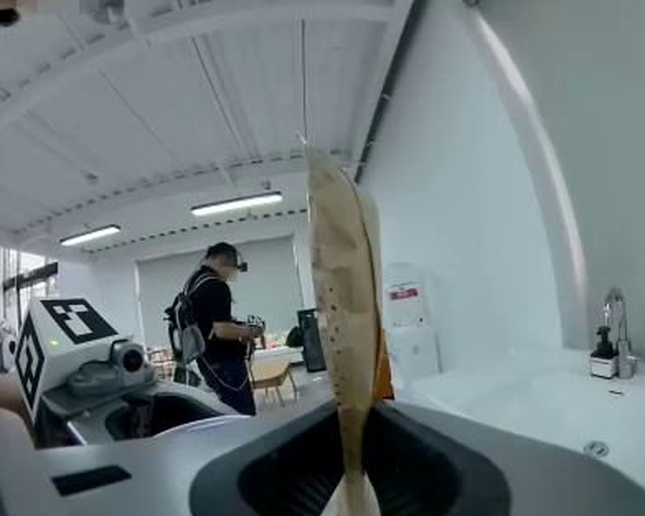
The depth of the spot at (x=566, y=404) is 0.4 metres.
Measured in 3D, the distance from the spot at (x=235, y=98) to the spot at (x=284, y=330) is 3.6 metres.
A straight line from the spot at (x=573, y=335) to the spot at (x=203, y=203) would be 4.1 metres long.
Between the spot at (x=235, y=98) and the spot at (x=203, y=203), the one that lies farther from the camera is the spot at (x=203, y=203).
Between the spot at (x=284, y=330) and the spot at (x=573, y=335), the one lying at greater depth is the spot at (x=284, y=330).
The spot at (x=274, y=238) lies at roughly 4.5 metres from the camera.
